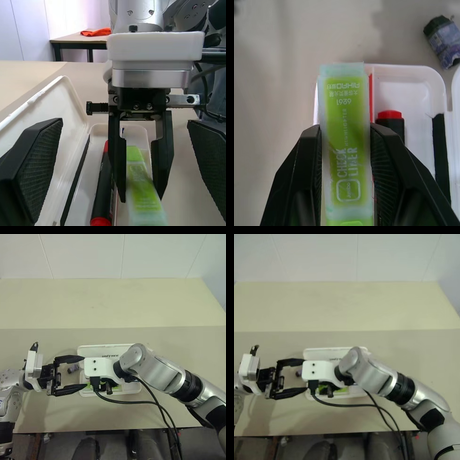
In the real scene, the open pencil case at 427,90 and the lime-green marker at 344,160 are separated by 9 cm, point to point.
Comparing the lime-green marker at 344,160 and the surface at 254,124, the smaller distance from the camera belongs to the lime-green marker at 344,160.
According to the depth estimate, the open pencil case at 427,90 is 14 cm from the camera.
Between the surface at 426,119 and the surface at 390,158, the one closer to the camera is the surface at 390,158.
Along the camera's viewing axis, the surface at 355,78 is 9 cm out.
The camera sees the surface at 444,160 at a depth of 13 cm.
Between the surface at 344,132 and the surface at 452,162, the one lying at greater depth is the surface at 452,162.
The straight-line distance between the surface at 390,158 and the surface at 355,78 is 4 cm.
